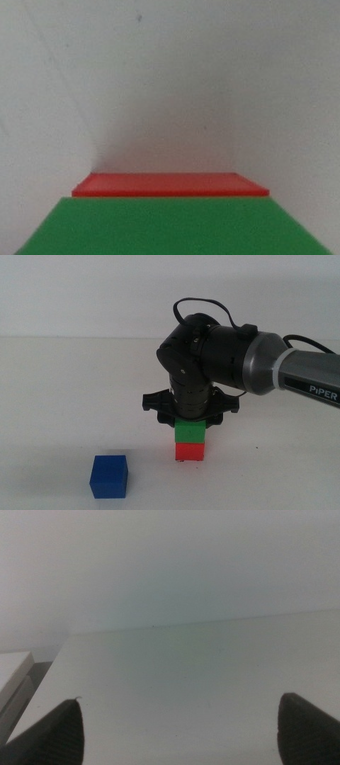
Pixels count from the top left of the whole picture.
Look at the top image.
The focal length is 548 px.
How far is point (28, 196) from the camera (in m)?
0.186
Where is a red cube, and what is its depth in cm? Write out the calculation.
Pixel: (169, 186)
Opposite edges: (78, 185), (259, 185)
Size in the image = 259 - 78 = 181 px
Physical size ≈ 5.8 cm
Depth = focal length * physical size / size in the image = 548 * 5.8 / 181 = 17.6 cm
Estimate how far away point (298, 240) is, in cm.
10.6
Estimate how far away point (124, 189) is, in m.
0.163
